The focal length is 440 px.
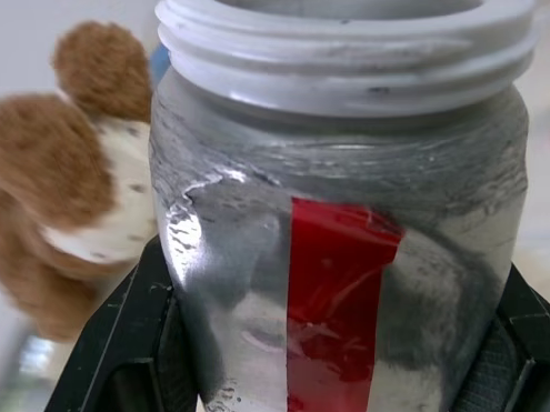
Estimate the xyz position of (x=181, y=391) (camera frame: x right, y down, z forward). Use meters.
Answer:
(-0.015, 0.029, 0.069)

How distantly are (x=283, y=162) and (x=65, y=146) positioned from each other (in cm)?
23.6

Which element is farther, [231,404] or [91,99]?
[91,99]

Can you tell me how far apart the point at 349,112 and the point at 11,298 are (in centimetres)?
36.2

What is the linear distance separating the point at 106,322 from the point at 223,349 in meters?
0.017

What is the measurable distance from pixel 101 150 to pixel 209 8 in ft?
0.740

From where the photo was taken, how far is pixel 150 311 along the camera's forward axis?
2.50 inches

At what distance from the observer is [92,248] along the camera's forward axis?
271 mm

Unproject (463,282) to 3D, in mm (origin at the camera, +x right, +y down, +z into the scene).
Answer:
(25, 10, 58)

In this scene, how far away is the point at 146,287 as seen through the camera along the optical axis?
0.067 metres

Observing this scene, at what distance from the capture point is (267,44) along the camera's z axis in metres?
0.050

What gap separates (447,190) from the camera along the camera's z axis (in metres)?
0.054

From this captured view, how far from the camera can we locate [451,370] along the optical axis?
6.5 cm

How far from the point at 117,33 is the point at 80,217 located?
0.427ft

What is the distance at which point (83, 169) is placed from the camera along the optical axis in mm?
253

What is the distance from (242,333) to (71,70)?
263 mm

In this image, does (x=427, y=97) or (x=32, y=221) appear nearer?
(x=427, y=97)

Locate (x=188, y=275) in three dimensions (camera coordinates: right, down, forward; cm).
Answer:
(-1.2, 1.0, 6.1)

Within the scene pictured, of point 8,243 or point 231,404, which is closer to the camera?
point 231,404

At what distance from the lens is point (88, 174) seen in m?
0.254

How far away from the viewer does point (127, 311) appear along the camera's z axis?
0.209ft
